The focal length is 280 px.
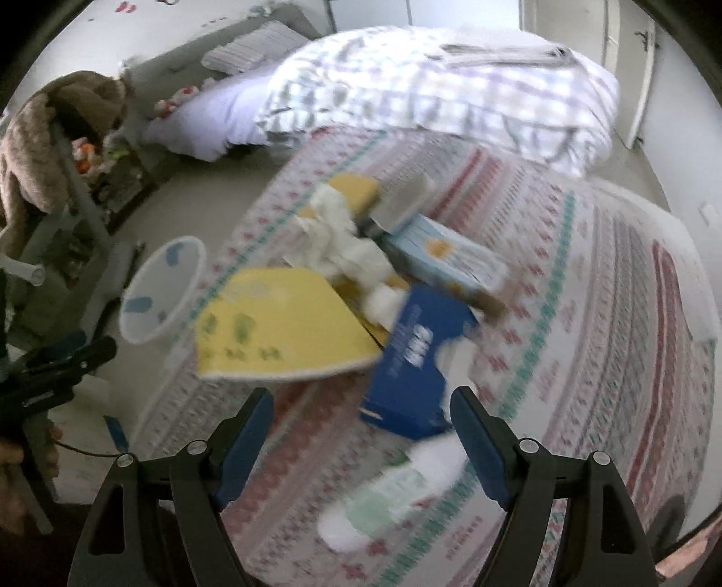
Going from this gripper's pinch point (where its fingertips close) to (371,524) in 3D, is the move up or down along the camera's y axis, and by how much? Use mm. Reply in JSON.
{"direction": "down", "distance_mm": 89}

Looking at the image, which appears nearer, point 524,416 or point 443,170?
point 524,416

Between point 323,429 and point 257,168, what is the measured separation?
1.150m

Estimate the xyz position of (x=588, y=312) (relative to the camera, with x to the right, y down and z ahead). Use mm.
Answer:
(222, -5, 208)

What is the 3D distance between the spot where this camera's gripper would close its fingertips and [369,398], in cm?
4.5

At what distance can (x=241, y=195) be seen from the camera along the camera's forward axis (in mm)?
921

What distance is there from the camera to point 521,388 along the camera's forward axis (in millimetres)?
191

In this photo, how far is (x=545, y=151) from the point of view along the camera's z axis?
0.268m

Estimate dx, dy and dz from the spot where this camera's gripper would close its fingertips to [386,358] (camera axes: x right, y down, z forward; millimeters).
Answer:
(14, -9, 52)

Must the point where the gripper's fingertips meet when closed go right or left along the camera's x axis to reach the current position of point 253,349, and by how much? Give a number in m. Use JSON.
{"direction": "left", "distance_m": 0.066}

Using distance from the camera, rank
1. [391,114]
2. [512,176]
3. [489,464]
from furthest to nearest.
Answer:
1. [391,114]
2. [512,176]
3. [489,464]

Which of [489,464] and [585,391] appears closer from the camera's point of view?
[489,464]

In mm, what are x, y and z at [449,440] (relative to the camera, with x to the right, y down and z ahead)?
(55, 78, 160)

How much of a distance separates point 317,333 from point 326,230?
0.275ft

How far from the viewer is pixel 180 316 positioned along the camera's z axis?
278mm

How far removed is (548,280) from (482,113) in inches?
9.47

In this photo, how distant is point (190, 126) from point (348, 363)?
48.09 inches

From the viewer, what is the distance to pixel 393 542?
0.150 metres

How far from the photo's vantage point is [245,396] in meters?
0.220

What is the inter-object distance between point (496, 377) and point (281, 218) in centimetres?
29.5

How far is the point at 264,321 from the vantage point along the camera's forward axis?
6.43 inches

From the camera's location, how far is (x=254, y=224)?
32.7cm

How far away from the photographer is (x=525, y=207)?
0.281 metres

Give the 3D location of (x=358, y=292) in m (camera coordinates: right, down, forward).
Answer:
(-0.003, -0.020, 0.224)

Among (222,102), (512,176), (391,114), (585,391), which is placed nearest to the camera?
(585,391)

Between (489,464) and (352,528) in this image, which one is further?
(352,528)

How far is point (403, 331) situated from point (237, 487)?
0.144m
